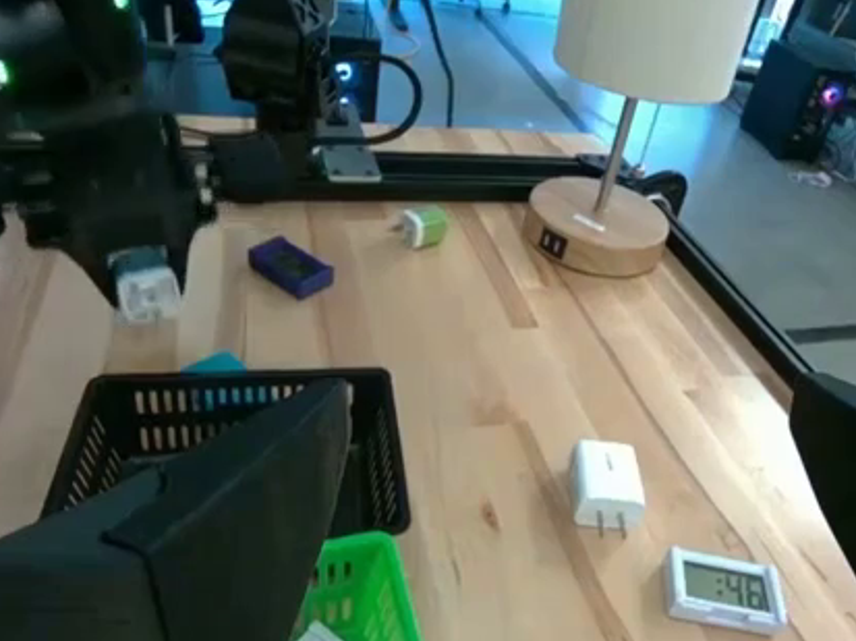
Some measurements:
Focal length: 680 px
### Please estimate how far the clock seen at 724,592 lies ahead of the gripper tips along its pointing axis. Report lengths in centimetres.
The axial distance from the jaws to the clock seen at 724,592 is 18.9 centimetres.

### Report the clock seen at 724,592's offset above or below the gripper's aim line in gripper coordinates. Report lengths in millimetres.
The up/down offset of the clock seen at 724,592 from the tool axis, in gripper coordinates, is 220 millimetres down.

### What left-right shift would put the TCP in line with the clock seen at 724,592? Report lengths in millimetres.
Laterally, the clock seen at 724,592 lies away from the gripper tips by 96 millimetres right.

